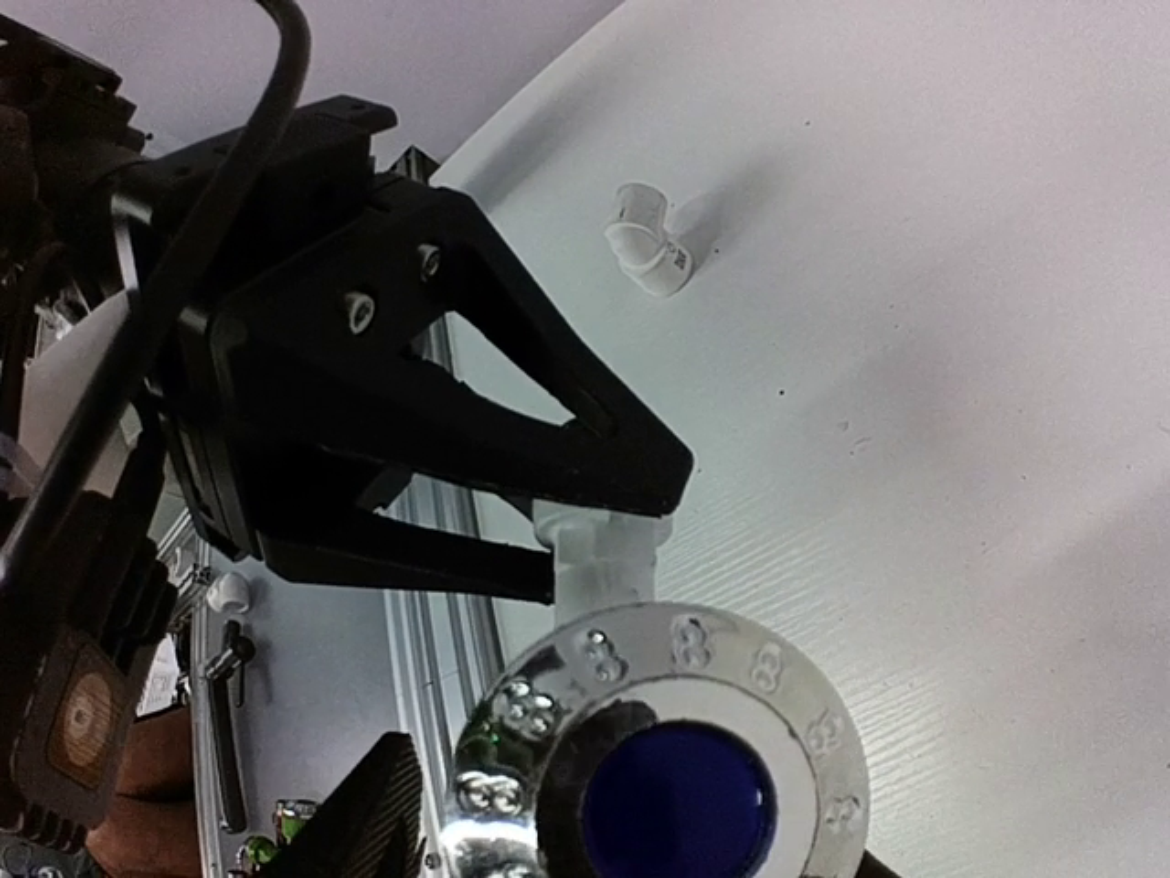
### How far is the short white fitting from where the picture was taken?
35.3 centimetres.

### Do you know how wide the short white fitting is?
3.5 centimetres.

